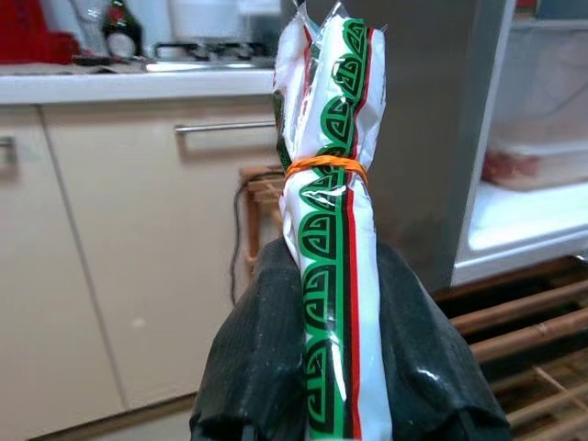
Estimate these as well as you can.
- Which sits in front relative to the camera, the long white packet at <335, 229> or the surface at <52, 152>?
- It's the long white packet at <335, 229>.
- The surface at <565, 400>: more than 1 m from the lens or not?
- no
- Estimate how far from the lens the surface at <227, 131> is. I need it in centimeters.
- The camera is 63.2 cm from the surface at <227, 131>.
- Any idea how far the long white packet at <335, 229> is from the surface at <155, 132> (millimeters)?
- Approximately 592 mm.
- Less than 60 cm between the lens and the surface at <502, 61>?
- yes
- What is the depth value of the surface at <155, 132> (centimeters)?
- Looks like 59.4 cm.
